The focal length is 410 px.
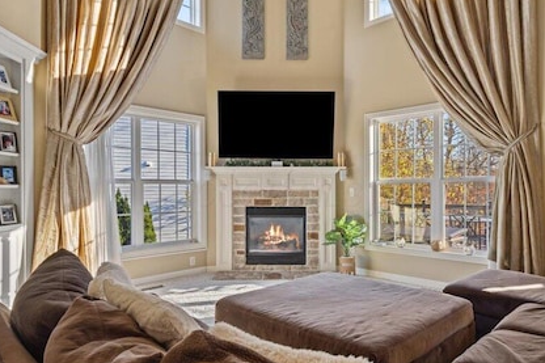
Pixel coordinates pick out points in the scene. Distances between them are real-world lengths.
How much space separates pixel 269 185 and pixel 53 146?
259cm

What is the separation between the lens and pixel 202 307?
4009mm

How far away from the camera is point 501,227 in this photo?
3.91m

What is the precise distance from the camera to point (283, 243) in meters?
5.60

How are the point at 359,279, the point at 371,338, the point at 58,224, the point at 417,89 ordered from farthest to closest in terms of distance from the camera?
1. the point at 417,89
2. the point at 58,224
3. the point at 359,279
4. the point at 371,338

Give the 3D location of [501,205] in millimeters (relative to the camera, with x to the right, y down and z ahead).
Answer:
(2202, 232, 3923)

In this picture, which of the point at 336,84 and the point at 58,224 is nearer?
the point at 58,224

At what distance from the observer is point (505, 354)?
1.75 m

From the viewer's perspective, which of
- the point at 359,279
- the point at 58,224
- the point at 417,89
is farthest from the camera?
the point at 417,89

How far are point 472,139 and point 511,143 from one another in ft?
1.30

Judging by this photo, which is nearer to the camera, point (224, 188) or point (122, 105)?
point (122, 105)

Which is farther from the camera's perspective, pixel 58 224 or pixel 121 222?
pixel 121 222

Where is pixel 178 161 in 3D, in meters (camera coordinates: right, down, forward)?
(-1.26, -0.26, 5.56)

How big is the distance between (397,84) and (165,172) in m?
3.14

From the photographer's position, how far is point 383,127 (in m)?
5.36

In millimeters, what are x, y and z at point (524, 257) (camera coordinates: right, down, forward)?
(2362, 716, 3796)

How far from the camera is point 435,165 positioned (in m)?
4.87

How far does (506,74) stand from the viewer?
158 inches

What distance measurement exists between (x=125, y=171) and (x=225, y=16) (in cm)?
251

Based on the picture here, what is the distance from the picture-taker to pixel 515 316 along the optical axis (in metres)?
2.27

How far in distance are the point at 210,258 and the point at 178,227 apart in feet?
2.00

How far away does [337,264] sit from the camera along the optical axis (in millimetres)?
5497

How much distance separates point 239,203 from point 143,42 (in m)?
2.27
